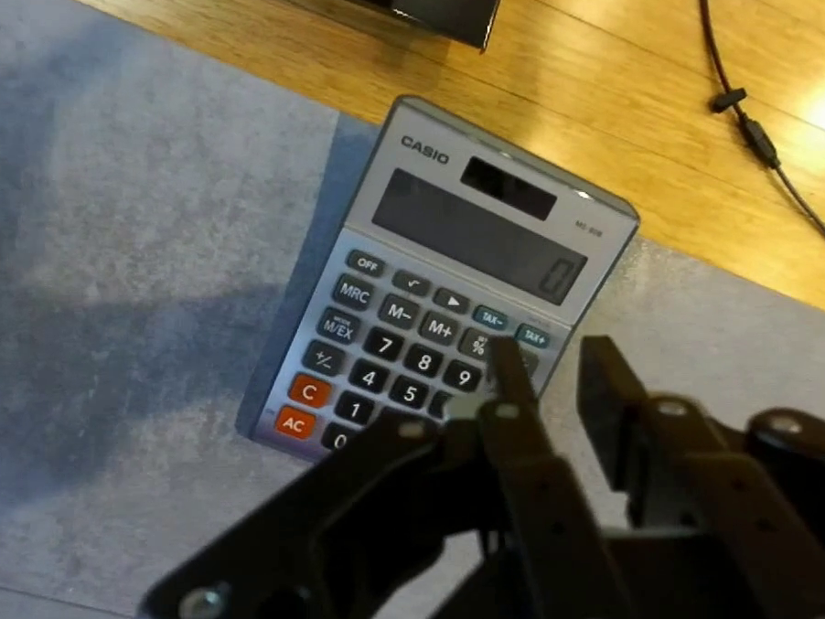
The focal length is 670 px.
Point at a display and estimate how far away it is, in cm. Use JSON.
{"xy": [423, 211], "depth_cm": 25.2}
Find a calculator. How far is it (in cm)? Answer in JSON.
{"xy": [484, 239], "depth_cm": 25.8}
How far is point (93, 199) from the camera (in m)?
0.249
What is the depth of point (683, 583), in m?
0.087
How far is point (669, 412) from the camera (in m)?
0.127
